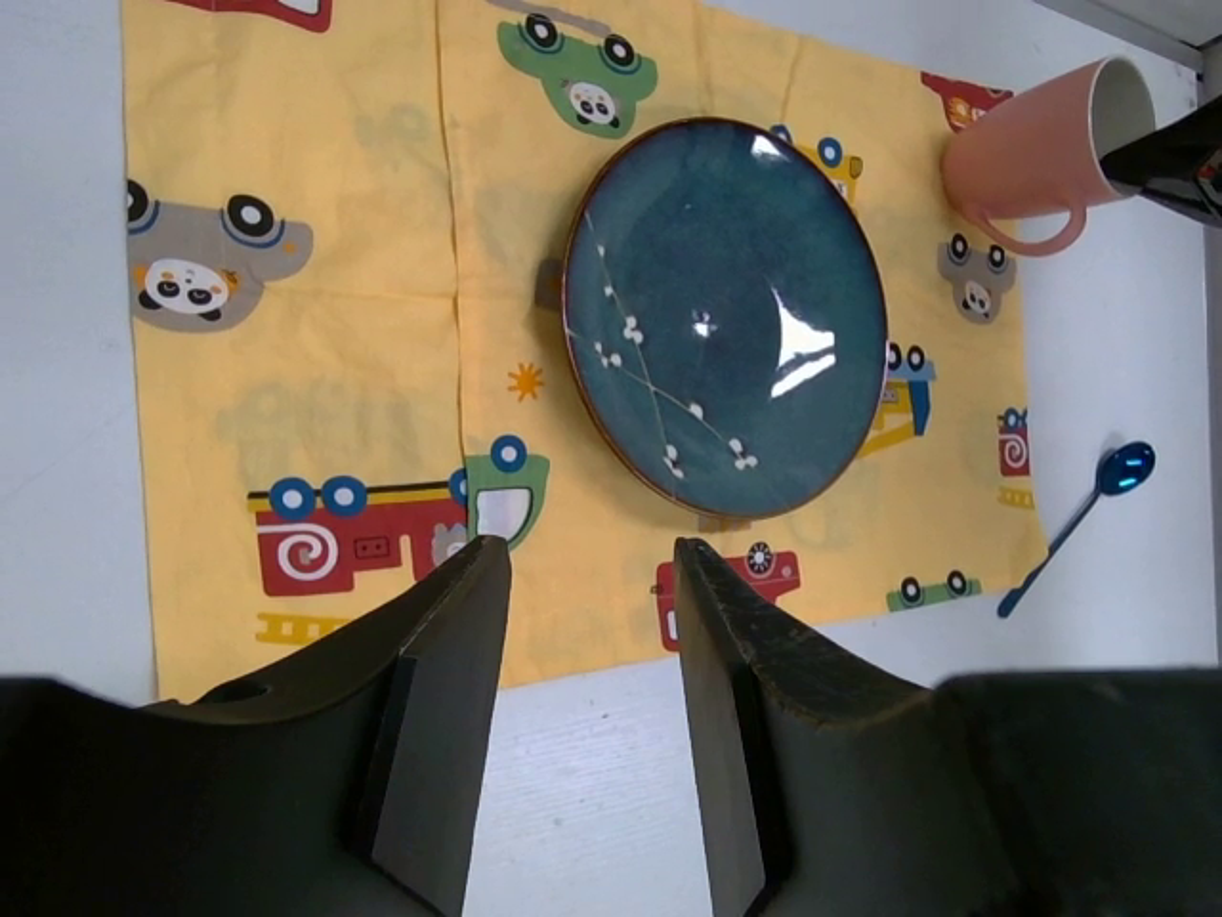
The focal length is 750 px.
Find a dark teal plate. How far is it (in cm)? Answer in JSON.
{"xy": [728, 314], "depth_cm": 42.0}
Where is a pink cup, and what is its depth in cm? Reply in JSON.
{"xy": [1024, 163], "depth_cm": 45.2}
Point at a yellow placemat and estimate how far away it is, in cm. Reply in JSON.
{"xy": [363, 172], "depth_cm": 33.4}
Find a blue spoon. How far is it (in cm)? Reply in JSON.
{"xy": [1127, 467], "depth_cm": 59.1}
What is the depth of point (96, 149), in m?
0.287
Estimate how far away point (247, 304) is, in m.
0.311
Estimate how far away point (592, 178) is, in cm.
36.0
